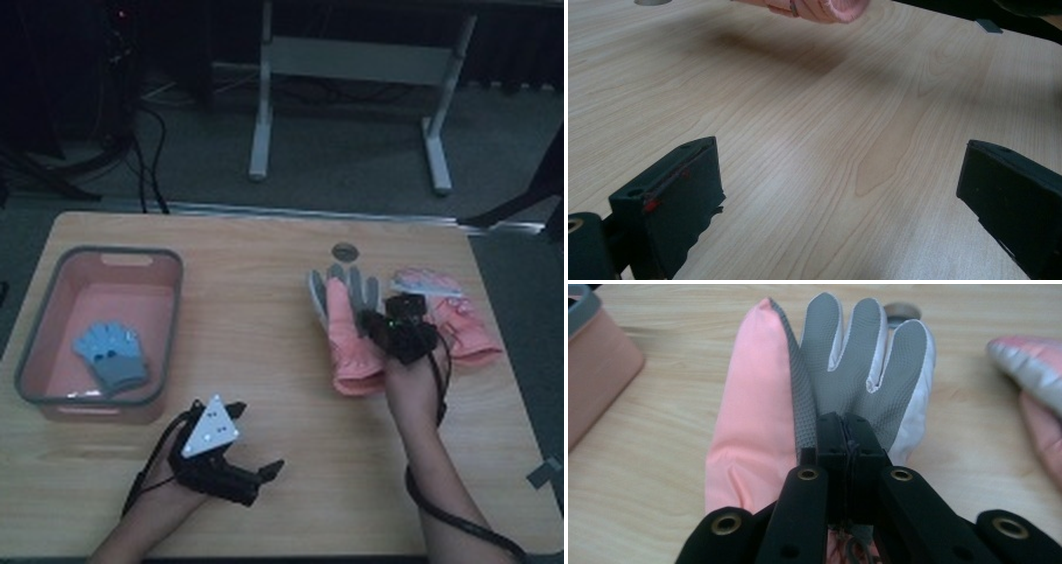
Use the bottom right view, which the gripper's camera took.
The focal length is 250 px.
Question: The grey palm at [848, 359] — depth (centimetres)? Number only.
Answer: 14.0

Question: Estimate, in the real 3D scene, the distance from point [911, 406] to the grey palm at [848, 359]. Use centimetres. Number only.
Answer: 4.7

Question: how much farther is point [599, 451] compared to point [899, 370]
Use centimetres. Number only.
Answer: 13.1

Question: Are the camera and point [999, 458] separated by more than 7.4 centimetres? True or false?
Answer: True

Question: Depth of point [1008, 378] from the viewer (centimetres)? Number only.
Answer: 21.6

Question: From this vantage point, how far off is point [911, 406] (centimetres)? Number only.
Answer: 11.1

